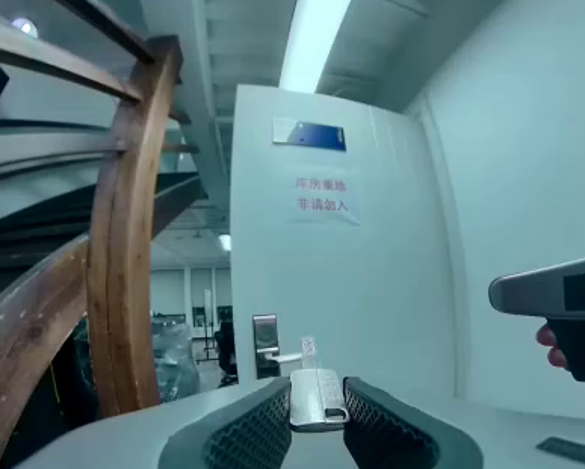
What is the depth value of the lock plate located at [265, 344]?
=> 61.0 cm
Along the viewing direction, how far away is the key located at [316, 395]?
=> 8.6 cm
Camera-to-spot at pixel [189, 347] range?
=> 124.2 cm
